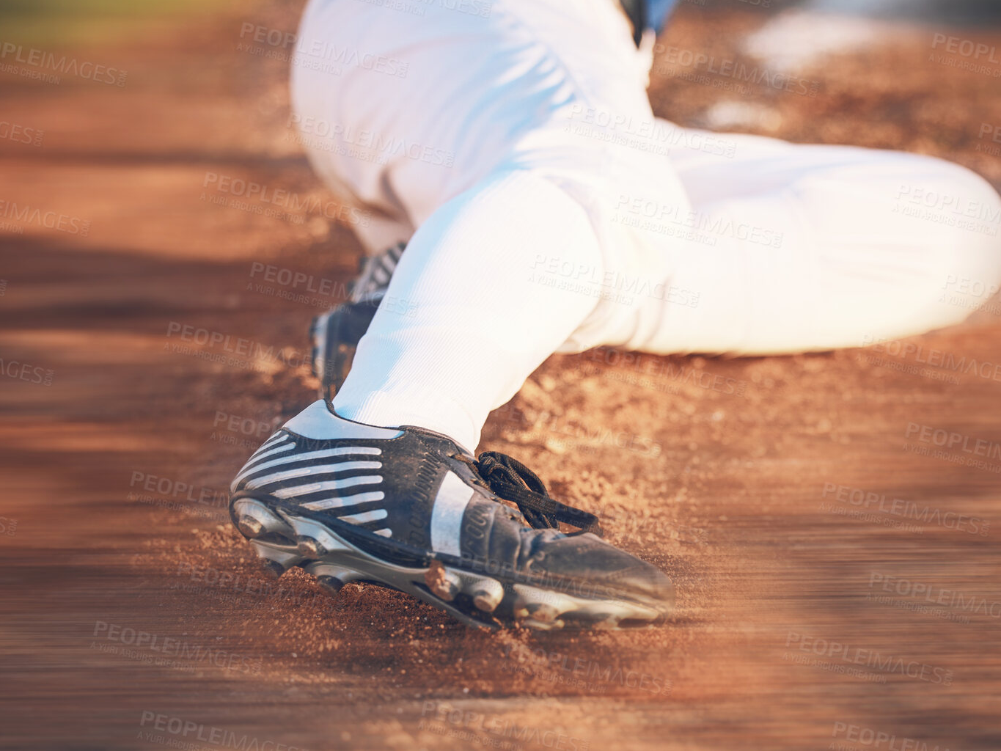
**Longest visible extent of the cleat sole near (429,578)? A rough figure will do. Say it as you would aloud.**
twenty-eight centimetres

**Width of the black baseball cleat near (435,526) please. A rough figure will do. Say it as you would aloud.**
ten centimetres

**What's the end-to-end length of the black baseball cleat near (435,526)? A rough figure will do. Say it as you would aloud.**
twenty-nine centimetres

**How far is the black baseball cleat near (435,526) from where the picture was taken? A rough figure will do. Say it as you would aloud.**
eighty-nine centimetres

